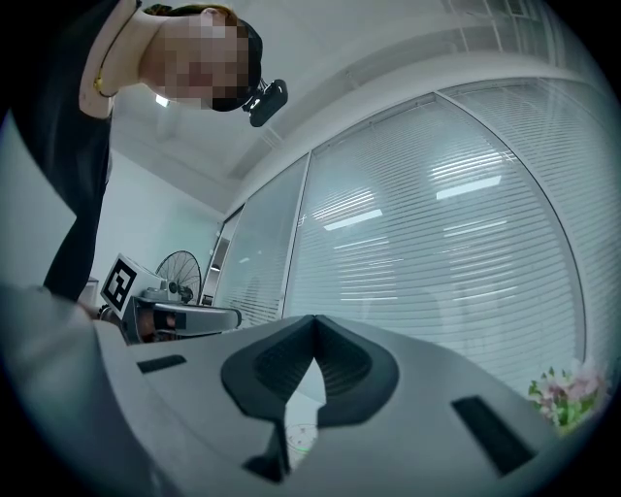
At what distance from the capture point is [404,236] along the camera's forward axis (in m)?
0.451

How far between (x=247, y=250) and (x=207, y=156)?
2506 millimetres

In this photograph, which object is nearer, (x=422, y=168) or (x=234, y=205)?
(x=422, y=168)

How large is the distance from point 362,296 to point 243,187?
8.161ft

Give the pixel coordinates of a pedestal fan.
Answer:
[182,277]

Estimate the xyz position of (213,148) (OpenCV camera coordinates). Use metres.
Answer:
(-1.765, -1.759, 2.058)

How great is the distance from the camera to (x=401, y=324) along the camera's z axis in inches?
14.02

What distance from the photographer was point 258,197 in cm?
147.0

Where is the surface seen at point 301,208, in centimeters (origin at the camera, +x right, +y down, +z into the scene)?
(-6.7, -23.0, 87.9)

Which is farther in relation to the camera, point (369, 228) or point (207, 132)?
point (207, 132)

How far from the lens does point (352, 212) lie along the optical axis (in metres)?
0.631

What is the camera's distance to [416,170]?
496mm

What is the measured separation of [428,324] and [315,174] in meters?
1.005

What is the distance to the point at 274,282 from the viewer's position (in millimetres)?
759

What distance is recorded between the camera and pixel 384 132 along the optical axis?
70.7 cm

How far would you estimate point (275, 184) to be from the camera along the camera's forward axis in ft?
4.328

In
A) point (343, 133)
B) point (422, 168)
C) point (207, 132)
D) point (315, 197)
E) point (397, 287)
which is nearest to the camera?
point (397, 287)

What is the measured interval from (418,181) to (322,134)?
3.493ft
